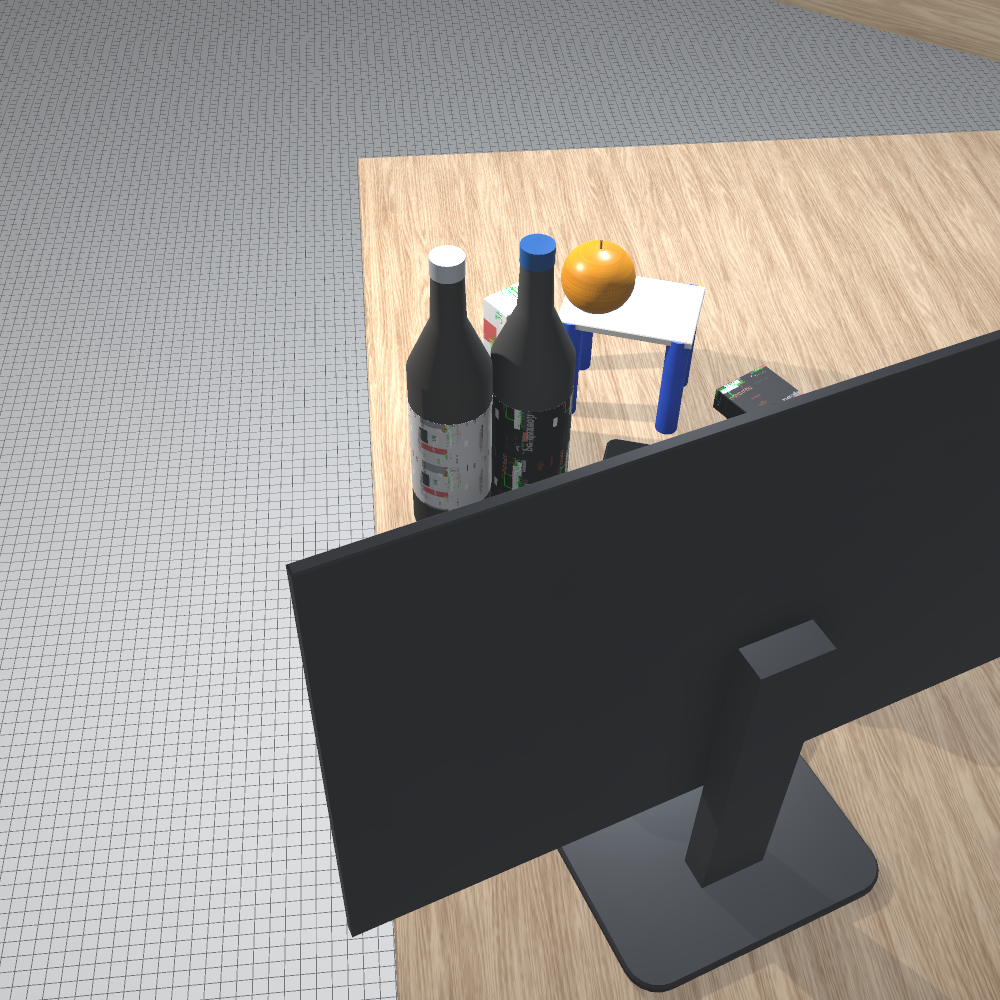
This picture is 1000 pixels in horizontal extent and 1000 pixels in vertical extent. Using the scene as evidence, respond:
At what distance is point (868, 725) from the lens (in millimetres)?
1045

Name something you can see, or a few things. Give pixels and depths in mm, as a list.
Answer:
- bottle [532,378]: 1064 mm

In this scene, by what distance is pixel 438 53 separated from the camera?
3288mm

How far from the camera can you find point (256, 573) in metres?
2.02

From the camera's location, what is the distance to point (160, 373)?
7.769 ft

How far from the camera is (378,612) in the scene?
0.57 meters

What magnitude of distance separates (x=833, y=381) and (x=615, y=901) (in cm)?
67.3

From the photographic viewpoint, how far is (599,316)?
1231 millimetres

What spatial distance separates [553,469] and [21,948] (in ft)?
3.27

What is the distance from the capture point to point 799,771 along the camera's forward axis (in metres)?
1.00

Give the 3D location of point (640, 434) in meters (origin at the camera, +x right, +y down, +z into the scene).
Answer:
(0.148, -0.069, 1.292)

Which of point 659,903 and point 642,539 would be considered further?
point 659,903

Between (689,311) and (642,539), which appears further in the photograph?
(689,311)

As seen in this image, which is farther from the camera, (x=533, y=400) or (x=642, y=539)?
(x=533, y=400)

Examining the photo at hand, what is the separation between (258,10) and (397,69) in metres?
0.53

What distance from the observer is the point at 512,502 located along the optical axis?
0.56 metres

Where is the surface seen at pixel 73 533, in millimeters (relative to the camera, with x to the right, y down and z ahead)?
(-722, 57, 2079)

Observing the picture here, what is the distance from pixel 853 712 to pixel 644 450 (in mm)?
407
